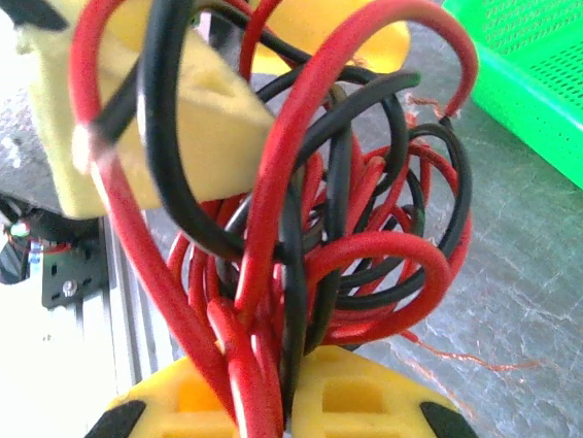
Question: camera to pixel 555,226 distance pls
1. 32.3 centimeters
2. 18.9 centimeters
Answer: 1

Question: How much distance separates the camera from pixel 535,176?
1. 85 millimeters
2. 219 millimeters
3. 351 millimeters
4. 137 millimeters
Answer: 3

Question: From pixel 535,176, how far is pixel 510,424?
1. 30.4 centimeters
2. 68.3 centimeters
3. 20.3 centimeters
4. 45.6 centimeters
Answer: 3

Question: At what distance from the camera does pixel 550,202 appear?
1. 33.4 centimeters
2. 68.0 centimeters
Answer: 1

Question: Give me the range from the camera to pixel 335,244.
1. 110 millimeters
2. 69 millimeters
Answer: 2

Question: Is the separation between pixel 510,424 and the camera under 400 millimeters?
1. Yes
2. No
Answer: 1

